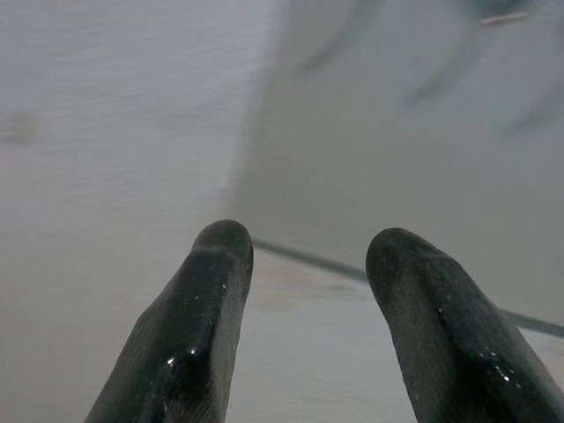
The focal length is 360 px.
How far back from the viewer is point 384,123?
0.200 metres

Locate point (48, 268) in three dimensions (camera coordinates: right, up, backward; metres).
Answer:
(-0.170, -0.040, -0.253)

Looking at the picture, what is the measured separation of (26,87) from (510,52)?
270mm

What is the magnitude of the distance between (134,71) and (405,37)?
0.150 meters

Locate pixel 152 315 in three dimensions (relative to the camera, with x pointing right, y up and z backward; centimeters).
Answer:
(-2.4, -1.8, -6.3)

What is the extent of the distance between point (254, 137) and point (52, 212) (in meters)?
0.147

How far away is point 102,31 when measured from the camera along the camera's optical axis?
7.66 inches

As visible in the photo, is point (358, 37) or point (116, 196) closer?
point (358, 37)

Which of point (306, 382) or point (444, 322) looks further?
point (306, 382)

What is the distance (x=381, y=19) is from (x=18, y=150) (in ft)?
0.751

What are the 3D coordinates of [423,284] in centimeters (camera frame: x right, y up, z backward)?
(2.8, -1.5, -7.1)

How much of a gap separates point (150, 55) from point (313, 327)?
7.92 inches

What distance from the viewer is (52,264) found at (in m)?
0.252

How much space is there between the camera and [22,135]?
0.219 m

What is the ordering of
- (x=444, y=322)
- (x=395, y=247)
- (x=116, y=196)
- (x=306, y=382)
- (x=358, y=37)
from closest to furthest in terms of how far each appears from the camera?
1. (x=444, y=322)
2. (x=395, y=247)
3. (x=358, y=37)
4. (x=116, y=196)
5. (x=306, y=382)

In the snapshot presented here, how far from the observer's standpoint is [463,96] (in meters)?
0.192

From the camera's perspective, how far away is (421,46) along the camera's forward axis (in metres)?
0.185

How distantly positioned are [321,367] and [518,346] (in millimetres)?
227

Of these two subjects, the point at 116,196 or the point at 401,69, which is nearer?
the point at 401,69

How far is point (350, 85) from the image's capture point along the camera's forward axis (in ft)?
0.636

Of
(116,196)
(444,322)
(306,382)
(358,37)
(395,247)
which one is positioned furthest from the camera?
(306,382)

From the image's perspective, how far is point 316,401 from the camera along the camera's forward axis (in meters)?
0.281

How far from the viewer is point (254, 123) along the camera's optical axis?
20.6 cm
